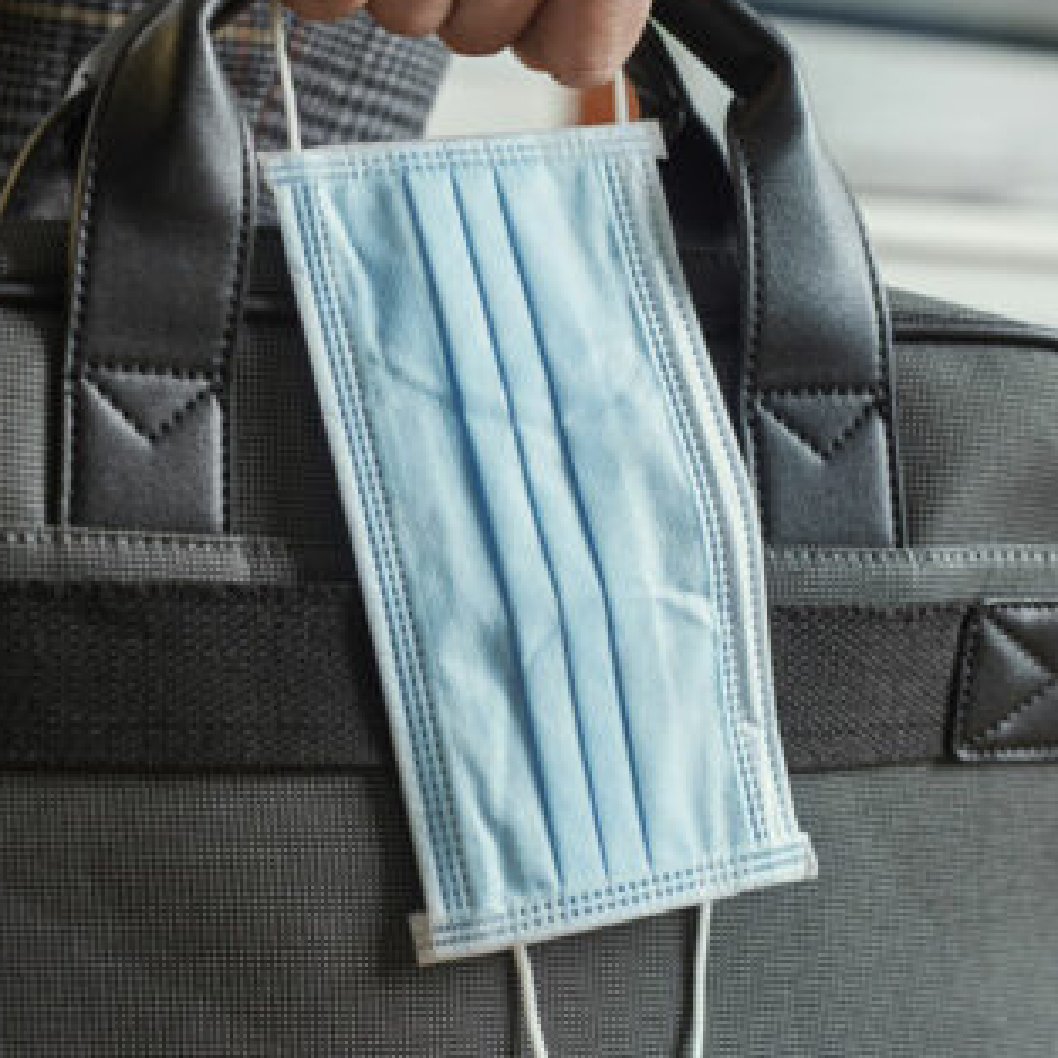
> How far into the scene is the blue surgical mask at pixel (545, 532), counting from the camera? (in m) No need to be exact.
0.65 meters
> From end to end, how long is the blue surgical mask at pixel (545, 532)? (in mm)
173 millimeters
